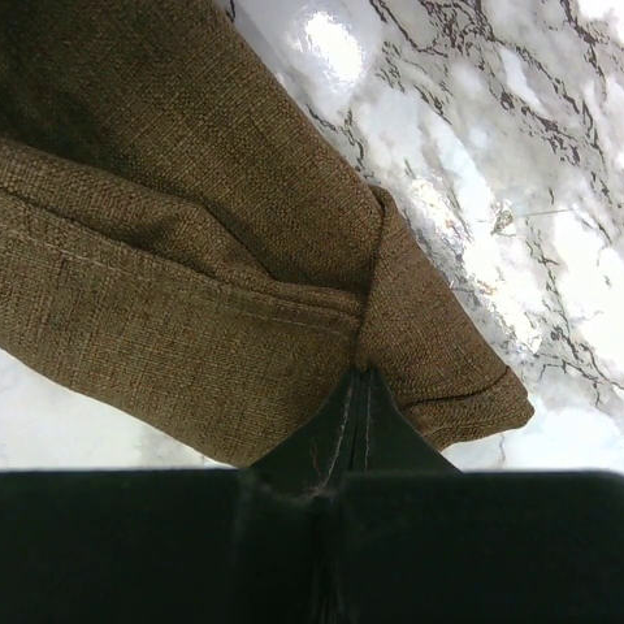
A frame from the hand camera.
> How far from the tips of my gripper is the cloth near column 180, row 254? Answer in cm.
6
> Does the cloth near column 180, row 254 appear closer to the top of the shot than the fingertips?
yes
